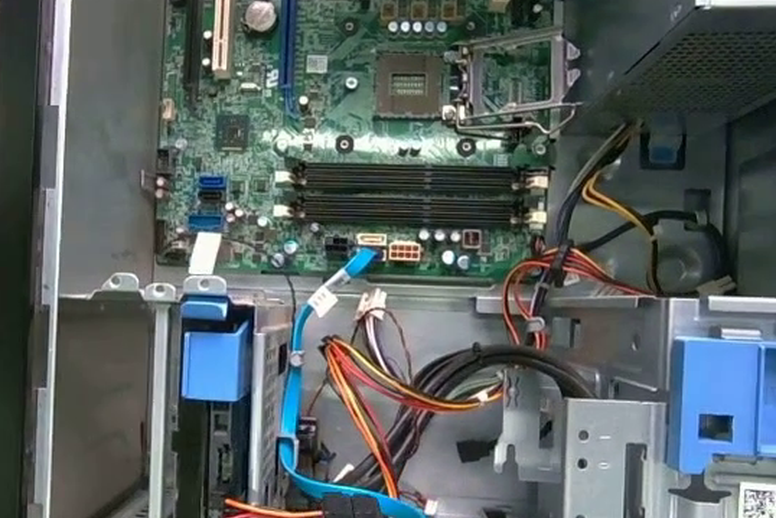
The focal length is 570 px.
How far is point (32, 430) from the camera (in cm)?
21.5
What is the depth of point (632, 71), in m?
0.259
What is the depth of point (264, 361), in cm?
23.2
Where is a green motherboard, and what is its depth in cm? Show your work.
Position in the image: (326, 65)
Edge pixels: (164, 98), (551, 115)
Span in the image = √((551 − 164)² + (115 − 98)²) = 387 px
Actual span ≈ 23.9 cm
Distance = focal length × actual span / span in the image = 570 × 23.9 / 387 = 35.2 cm
